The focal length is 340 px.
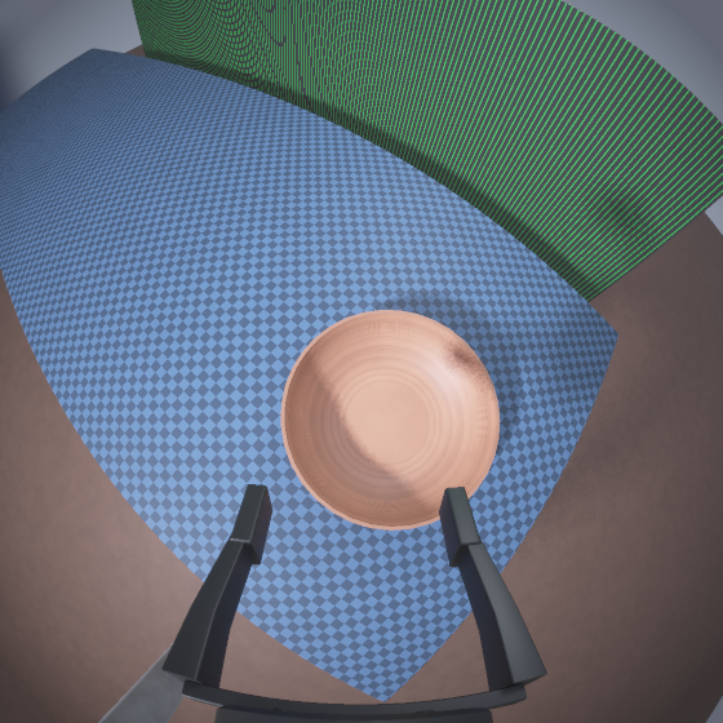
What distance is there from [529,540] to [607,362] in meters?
1.056

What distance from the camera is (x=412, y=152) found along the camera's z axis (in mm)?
635

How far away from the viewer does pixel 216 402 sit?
301 mm

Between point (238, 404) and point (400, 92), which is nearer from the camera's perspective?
point (238, 404)

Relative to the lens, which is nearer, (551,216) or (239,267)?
(239,267)

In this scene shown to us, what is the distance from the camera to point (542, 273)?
1.304ft

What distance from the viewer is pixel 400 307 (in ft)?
1.161

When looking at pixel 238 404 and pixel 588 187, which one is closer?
pixel 238 404

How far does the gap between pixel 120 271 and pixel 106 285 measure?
0.025 m

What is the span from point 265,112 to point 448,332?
471mm

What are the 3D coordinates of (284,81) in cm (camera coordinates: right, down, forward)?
(-19.5, -70.9, 65.2)

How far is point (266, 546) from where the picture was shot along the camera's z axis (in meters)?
0.267

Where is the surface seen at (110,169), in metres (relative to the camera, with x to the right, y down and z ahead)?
(-0.399, -0.305, 0.381)

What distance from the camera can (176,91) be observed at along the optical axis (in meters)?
0.461

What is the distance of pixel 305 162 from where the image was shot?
0.410 metres

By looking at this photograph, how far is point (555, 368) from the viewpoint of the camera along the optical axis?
0.355 metres

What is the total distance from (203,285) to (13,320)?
5.825 ft

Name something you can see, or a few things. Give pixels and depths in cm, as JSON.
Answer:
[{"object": "bowl", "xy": [389, 418], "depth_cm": 31.2}]
